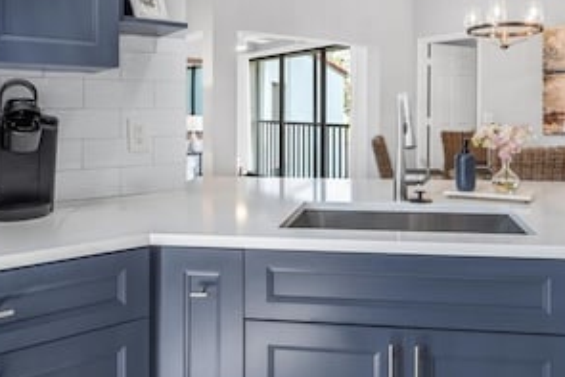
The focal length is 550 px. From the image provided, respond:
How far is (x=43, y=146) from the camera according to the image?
5.45ft

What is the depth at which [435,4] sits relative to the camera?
5.65m

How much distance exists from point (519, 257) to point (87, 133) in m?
1.48

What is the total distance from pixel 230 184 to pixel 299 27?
124 inches

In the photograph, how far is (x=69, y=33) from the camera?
5.20 feet

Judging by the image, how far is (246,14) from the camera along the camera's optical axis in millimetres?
4755

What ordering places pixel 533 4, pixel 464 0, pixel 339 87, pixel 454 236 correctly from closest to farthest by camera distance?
pixel 454 236
pixel 533 4
pixel 464 0
pixel 339 87

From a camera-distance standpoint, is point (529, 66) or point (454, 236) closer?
point (454, 236)

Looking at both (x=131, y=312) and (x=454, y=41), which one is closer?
(x=131, y=312)

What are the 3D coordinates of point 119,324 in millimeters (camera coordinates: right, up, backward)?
(-383, -320, -1425)

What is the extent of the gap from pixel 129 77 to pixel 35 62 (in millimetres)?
536

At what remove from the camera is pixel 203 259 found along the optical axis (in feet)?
4.68

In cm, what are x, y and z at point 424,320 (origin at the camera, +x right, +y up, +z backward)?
(34, -31, -131)

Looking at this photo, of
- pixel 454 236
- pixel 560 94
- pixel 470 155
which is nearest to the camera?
pixel 454 236

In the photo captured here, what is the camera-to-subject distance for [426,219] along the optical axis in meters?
1.79

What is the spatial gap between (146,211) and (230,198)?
0.34 m

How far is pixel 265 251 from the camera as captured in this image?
4.54 ft

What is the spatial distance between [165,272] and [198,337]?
0.18 metres

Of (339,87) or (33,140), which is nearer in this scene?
(33,140)

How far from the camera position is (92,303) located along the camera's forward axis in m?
1.38

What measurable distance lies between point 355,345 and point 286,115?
5.63 metres

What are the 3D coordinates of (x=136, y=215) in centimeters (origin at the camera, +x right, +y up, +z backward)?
(-41, -7, -167)

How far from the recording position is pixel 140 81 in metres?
2.09
